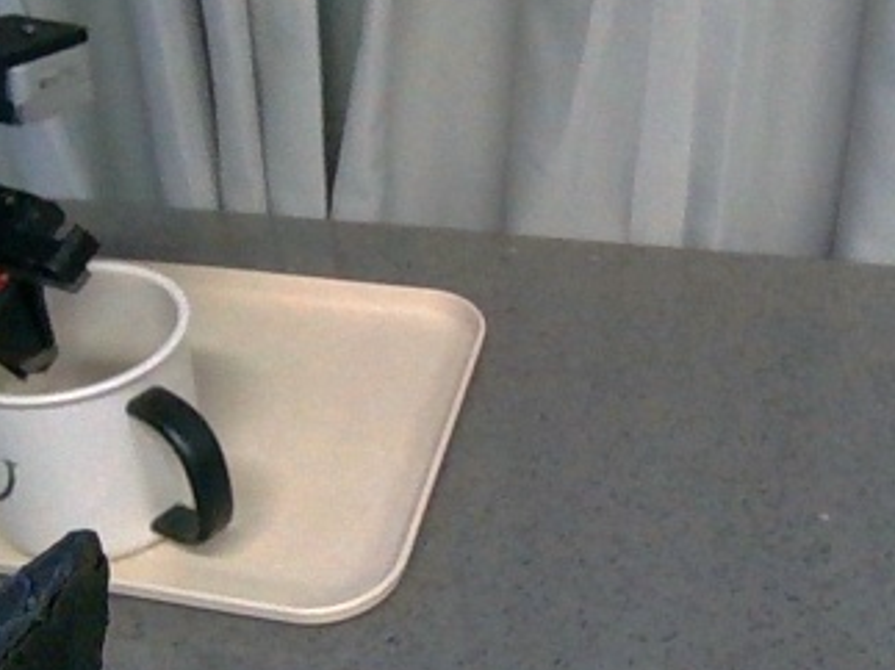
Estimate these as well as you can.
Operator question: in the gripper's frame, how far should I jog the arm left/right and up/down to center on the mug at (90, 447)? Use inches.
5.7 inches left / 6.4 inches down
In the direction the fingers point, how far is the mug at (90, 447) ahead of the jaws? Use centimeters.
23.9 centimeters
